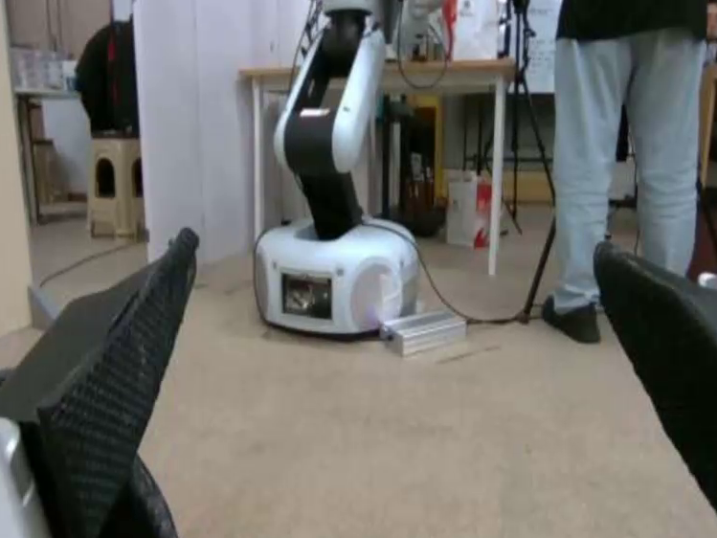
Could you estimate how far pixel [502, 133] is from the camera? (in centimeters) about 185.0 centimeters
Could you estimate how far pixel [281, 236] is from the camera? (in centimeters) about 143.8 centimeters
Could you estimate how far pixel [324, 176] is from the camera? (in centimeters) about 131.9 centimeters
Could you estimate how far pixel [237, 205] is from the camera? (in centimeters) about 224.2 centimeters
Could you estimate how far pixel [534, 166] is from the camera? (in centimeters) about 343.9 centimeters
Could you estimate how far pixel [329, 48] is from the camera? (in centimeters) about 146.8 centimeters
